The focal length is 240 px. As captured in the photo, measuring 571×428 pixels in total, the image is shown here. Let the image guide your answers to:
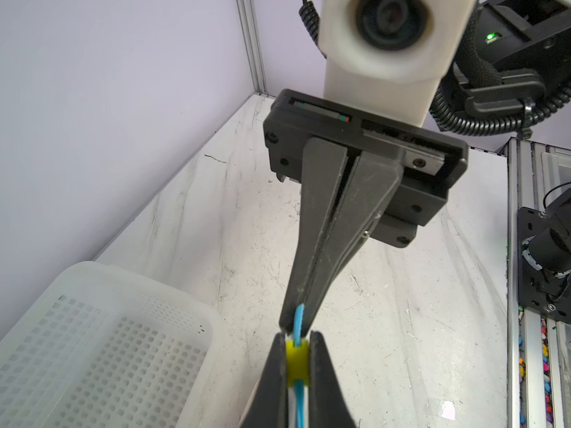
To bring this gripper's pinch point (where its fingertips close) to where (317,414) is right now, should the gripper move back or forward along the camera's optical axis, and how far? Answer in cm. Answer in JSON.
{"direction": "back", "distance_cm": 3.5}

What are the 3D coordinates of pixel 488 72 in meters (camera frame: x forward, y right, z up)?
(0.132, 0.119, 0.077)

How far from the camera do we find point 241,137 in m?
0.66

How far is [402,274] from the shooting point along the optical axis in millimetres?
417

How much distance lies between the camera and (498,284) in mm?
390

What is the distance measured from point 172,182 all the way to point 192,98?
0.20m

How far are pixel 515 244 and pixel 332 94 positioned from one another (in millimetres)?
514

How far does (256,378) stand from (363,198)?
0.35 m

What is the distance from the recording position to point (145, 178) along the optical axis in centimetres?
56.6

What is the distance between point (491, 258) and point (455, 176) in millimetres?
426

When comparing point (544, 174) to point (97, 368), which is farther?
point (544, 174)

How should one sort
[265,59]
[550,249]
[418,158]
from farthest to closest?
[265,59], [550,249], [418,158]

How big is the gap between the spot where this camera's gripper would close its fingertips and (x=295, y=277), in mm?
26

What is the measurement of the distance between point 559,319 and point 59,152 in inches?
32.81

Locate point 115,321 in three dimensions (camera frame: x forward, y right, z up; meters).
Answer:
(0.419, -0.280, -0.167)

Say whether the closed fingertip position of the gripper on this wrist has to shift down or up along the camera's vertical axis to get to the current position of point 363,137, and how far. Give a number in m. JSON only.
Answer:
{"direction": "up", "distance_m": 0.085}

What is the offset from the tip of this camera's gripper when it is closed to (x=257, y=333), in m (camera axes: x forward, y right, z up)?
(0.298, -0.049, -0.129)

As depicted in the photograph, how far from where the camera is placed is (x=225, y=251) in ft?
1.57

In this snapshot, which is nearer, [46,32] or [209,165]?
[46,32]

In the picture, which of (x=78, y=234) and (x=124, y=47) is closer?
(x=124, y=47)

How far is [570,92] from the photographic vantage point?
133mm

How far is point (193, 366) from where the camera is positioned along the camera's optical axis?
37.4 centimetres

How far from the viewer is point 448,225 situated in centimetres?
45.9

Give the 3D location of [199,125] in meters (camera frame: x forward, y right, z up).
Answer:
(0.651, -0.226, 0.221)

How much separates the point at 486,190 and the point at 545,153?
20.5 cm

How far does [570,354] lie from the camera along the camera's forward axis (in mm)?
328

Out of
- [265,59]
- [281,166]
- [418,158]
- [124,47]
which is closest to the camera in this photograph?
[418,158]
